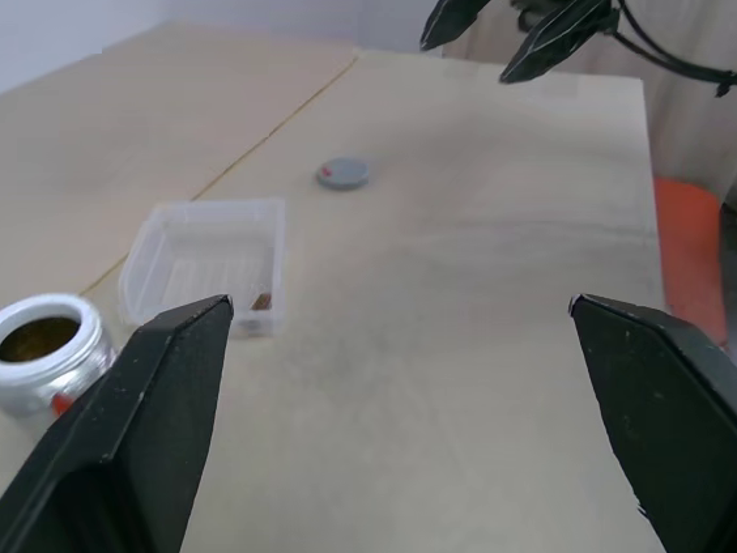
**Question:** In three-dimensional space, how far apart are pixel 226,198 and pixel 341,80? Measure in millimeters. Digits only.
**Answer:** 296

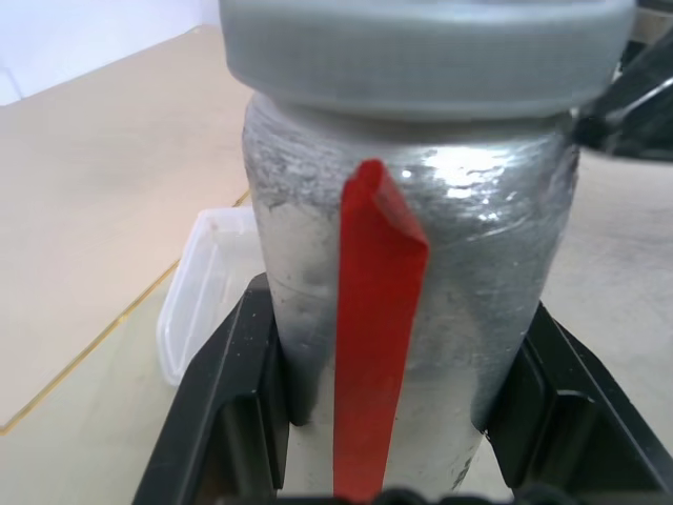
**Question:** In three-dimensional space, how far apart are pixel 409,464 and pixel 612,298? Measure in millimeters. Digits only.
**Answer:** 241

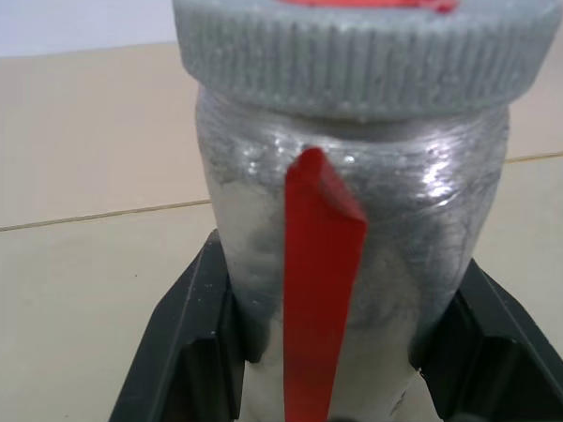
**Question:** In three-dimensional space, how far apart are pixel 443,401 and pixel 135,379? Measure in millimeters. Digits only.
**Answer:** 54

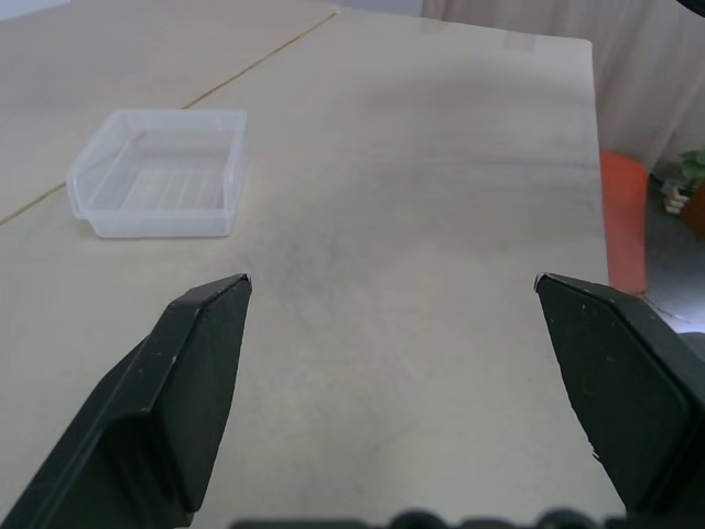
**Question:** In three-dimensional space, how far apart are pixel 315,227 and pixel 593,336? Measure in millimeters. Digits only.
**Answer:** 217

